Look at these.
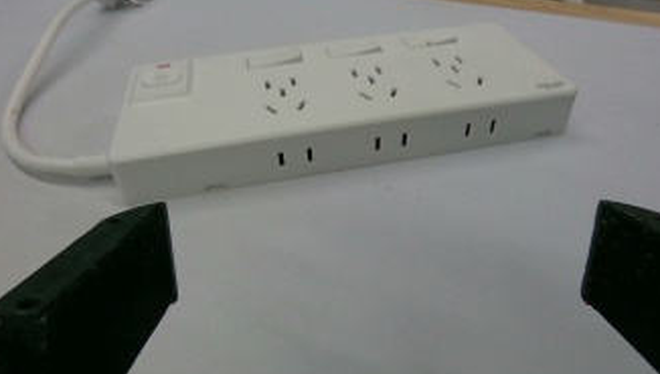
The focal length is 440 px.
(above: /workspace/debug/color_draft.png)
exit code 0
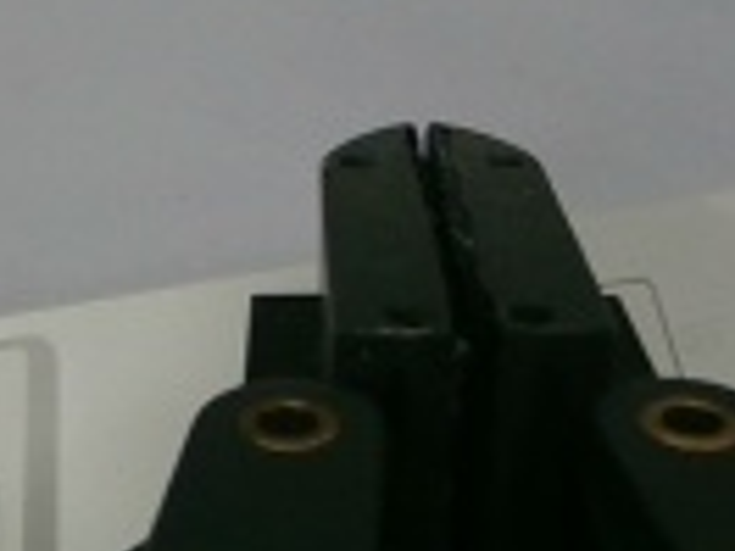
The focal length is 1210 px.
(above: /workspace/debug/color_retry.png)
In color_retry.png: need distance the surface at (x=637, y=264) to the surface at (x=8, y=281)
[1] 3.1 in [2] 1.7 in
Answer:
1
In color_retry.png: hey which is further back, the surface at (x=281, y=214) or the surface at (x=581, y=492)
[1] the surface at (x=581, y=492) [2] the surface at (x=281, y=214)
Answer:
2
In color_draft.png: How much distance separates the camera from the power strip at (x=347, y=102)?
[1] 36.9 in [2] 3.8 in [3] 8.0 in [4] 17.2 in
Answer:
3
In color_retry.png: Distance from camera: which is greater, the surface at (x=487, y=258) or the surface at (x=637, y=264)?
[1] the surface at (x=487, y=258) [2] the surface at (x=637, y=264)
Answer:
2
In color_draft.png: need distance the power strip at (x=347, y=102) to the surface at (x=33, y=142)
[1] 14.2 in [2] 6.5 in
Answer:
2
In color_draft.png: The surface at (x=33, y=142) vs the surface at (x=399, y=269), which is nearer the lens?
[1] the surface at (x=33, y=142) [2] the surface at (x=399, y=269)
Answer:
2
